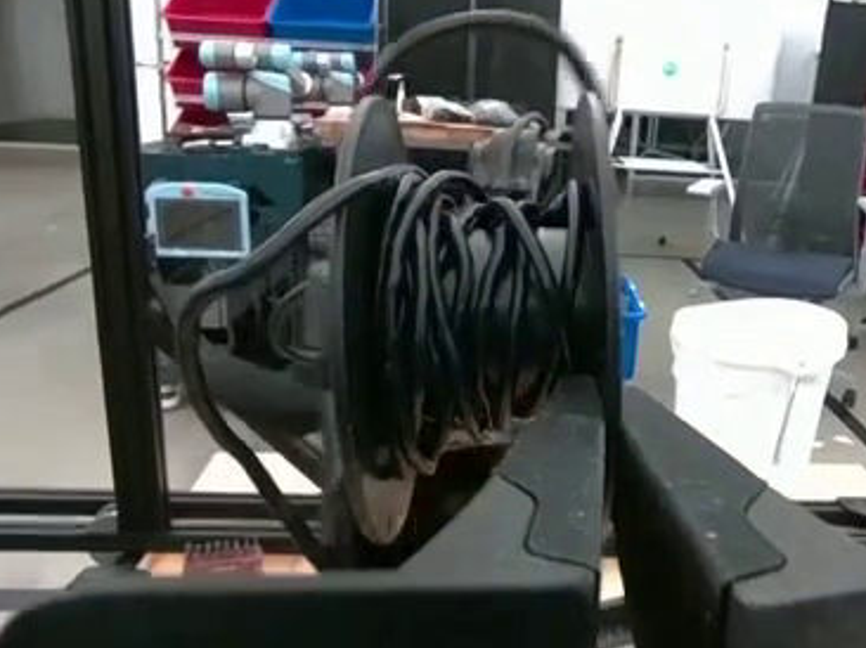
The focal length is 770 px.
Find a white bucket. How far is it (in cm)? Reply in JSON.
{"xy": [760, 386], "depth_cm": 179.6}
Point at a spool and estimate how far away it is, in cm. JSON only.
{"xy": [462, 280], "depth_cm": 12.5}
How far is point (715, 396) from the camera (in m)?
1.827
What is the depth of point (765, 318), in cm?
191.2
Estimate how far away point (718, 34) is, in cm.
472.6
